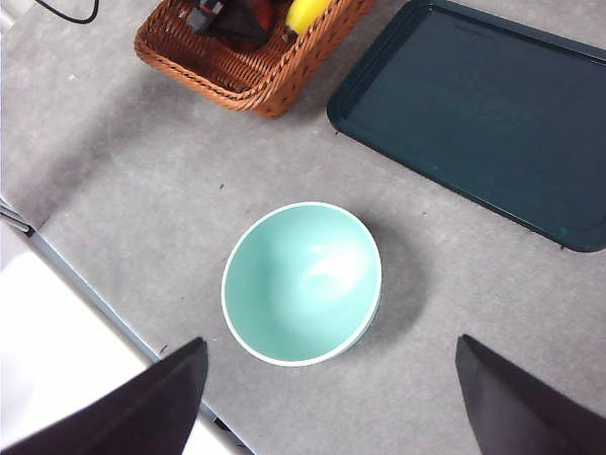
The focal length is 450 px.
### Give the two-axis move, ignoring depth, that centers the gripper on the tray @ column 496, row 116.
a. left: 13.7 centimetres, then down: 3.2 centimetres b. right: 13.7 centimetres, then up: 3.2 centimetres c. left: 13.7 centimetres, then up: 3.2 centimetres d. right: 13.7 centimetres, then down: 3.2 centimetres
b

### What's the lateral misalignment of the basket @ column 248, row 52 relative to the jaws?
a. left: 8.8 centimetres b. right: 8.8 centimetres
a

### Right or left: which way to slide the gripper toward the bowl @ column 301, row 283?
a. left b. right
a

